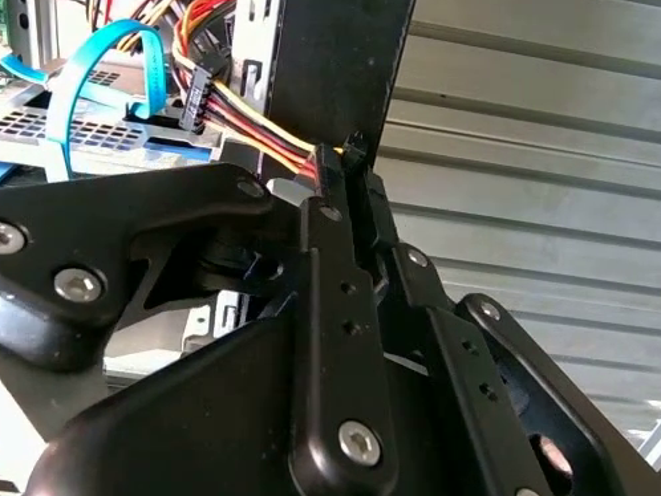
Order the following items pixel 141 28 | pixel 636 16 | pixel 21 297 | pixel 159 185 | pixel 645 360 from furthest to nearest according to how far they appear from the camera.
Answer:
pixel 645 360 > pixel 636 16 > pixel 141 28 > pixel 159 185 > pixel 21 297

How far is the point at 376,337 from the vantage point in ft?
0.288

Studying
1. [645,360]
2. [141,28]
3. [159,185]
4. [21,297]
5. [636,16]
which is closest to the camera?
[21,297]

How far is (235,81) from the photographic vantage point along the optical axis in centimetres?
15.3

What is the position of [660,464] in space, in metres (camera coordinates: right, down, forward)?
(0.326, 0.215, 0.549)

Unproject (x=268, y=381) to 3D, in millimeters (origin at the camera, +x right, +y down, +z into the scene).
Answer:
(-9, 19, 77)

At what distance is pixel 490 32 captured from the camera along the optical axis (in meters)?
0.314

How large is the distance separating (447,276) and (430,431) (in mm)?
335

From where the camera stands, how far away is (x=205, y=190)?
0.106 metres

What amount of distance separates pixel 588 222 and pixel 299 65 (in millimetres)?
314

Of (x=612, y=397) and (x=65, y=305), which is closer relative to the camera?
(x=65, y=305)

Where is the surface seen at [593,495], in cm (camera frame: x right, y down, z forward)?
(4.4, 4.2, 9.2)

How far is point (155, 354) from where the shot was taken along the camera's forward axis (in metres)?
0.225

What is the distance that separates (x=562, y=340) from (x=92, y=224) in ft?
1.460

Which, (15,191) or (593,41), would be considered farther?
(593,41)

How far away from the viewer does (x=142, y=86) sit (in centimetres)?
27.2

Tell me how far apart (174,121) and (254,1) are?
11.1cm

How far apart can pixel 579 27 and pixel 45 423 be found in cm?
34.8

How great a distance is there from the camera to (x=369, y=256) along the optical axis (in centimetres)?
13.4

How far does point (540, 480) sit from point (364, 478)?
3.0 centimetres

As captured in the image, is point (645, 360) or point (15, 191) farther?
point (645, 360)

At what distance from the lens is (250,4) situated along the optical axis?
142 mm

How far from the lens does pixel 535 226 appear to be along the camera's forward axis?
390 millimetres
